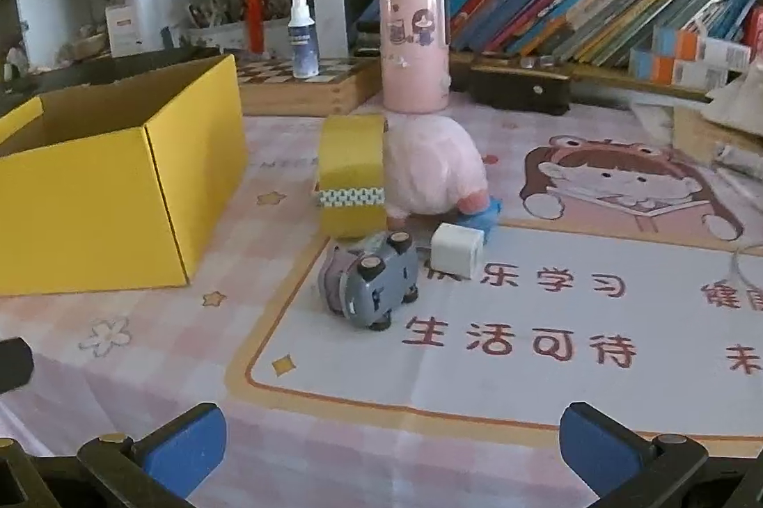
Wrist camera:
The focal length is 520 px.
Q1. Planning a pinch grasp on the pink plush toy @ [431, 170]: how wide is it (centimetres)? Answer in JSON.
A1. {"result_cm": 6.6}

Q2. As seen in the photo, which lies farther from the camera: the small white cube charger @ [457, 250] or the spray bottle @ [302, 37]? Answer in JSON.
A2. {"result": "spray bottle"}

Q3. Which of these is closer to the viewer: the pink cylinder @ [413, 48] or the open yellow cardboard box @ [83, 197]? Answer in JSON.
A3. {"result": "open yellow cardboard box"}

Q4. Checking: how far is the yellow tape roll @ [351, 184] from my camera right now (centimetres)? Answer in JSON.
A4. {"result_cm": 32.9}

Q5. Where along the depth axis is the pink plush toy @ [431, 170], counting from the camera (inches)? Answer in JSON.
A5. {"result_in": 13.0}

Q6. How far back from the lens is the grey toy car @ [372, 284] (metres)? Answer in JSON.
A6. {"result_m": 0.281}

